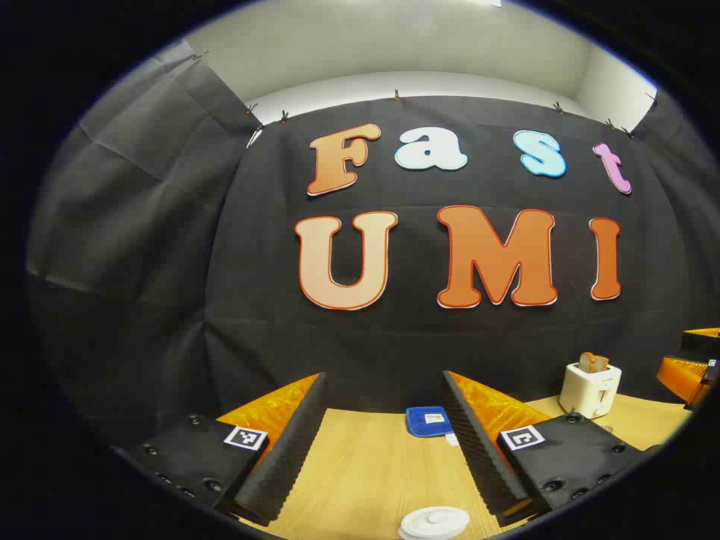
<question>please estimate depth for the point at x=298, y=199</question>
<answer>As far as I can tell, the point at x=298, y=199 is 72.0cm from the camera.</answer>
<question>For this image, determine the depth of the point at x=370, y=280.</question>
<answer>Measured from the camera, the point at x=370, y=280 is 65.9cm away.</answer>
<question>Estimate, in the real 3D scene, the distance from the point at x=523, y=365 to the point at x=409, y=303.</question>
<answer>distance from the point at x=523, y=365 to the point at x=409, y=303 is roughly 40.1cm</answer>
<question>Tell me how far it is between the point at x=264, y=139 and the point at x=298, y=199.</question>
<answer>A string stretched from the point at x=264, y=139 to the point at x=298, y=199 would measure 38.7cm.</answer>
